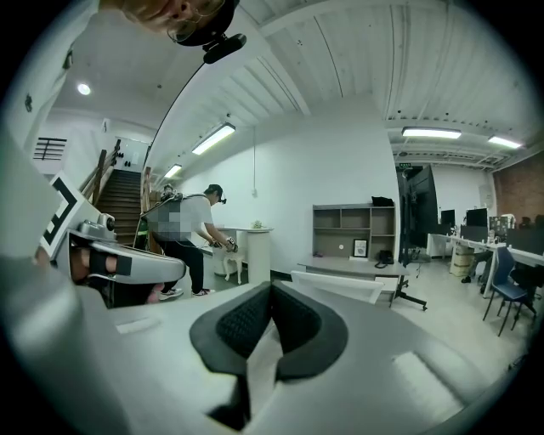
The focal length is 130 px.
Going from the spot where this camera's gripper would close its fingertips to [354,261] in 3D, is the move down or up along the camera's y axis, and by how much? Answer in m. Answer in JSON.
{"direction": "down", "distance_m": 0.408}

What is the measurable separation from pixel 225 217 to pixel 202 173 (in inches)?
63.15

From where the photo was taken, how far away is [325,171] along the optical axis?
1.48 m

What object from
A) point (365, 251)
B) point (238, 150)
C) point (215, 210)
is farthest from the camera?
point (215, 210)

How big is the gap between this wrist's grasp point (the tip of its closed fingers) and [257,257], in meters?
1.48

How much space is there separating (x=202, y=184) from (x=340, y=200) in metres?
3.18

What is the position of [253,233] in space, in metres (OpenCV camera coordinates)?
(-0.210, 0.188, 1.492)

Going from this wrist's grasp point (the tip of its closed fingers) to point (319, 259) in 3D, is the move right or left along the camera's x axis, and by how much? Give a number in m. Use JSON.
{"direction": "right", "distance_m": 0.527}

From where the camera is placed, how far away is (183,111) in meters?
1.51

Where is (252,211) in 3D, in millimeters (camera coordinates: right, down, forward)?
(-311, -88, 2116)

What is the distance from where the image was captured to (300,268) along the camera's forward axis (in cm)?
165.6

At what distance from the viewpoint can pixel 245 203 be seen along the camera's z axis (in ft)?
7.28

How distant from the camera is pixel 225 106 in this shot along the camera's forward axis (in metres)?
1.63

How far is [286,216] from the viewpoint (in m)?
1.78

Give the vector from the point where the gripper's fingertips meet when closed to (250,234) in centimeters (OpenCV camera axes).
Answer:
(-24.6, 14.8, 140.2)

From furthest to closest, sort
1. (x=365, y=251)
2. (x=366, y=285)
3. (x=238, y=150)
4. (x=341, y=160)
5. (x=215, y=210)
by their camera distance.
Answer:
(x=215, y=210)
(x=238, y=150)
(x=341, y=160)
(x=365, y=251)
(x=366, y=285)

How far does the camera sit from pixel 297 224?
5.535ft

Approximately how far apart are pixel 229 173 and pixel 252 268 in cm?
188.9

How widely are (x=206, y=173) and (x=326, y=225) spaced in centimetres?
301.1

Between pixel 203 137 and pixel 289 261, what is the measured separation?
2910 millimetres

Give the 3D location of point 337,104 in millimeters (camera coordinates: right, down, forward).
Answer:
(923, -1599, 1343)

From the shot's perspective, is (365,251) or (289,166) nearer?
(365,251)

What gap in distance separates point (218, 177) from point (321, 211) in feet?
7.59

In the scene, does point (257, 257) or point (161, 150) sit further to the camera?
point (161, 150)

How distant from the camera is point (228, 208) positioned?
2.47 meters

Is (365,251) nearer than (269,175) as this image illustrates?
Yes

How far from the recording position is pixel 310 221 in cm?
159.0
